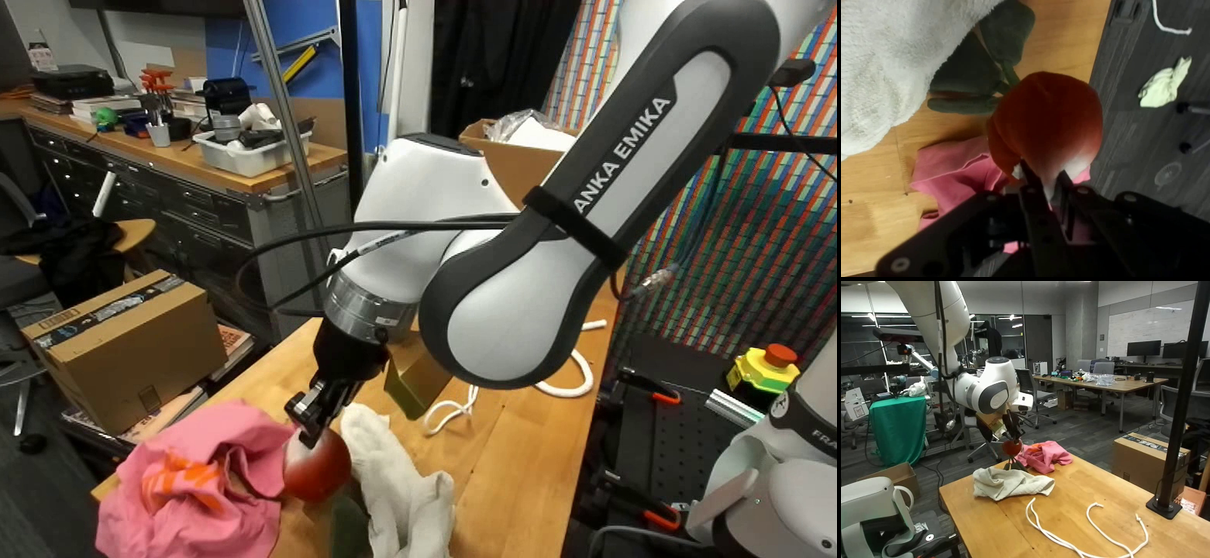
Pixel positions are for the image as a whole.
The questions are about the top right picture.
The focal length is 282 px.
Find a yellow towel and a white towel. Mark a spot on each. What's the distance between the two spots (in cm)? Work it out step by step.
Yellow towel: pixel (1163, 87), depth ≈ 134.3 cm
White towel: pixel (873, 76), depth ≈ 24.7 cm
Difference across the image ≈ 94.8 cm
Depth difference = 134.3 − 24.7 = 109.6 cm
Total distance = √(difference across the image² + depth difference²) = √(94.8² + 109.6²) = 144.9 cm
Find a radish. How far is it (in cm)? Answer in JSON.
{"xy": [1050, 115], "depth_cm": 15.3}
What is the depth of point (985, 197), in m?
0.119
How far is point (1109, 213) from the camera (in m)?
0.102
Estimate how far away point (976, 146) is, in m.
0.296
